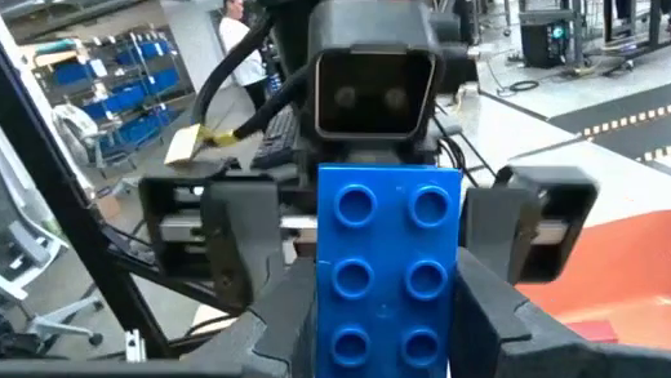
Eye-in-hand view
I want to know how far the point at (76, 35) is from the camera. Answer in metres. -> 4.30 m
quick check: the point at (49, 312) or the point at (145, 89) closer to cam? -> The point at (49, 312)
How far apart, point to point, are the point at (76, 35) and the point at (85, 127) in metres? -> 1.12 m
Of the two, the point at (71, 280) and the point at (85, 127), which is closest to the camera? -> The point at (71, 280)
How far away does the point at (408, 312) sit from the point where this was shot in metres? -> 0.09 m
